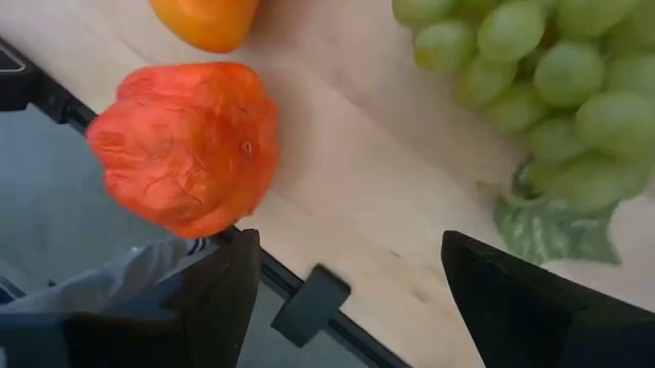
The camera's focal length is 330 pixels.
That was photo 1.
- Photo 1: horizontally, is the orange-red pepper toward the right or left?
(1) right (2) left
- (2)
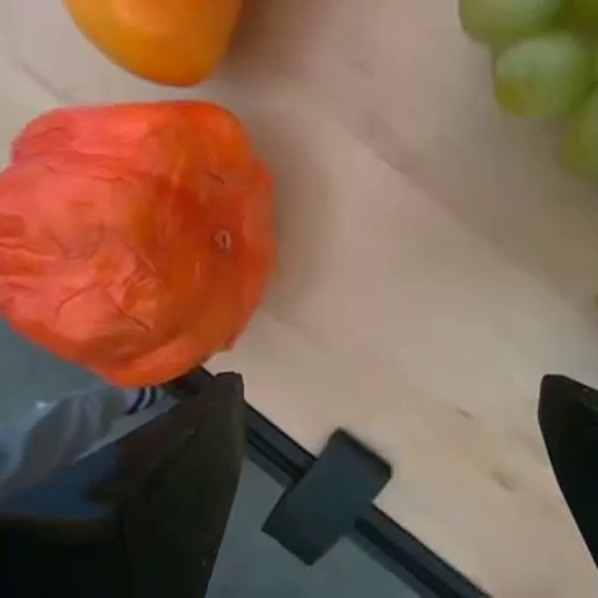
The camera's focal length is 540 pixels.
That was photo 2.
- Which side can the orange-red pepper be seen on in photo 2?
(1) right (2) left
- (2)
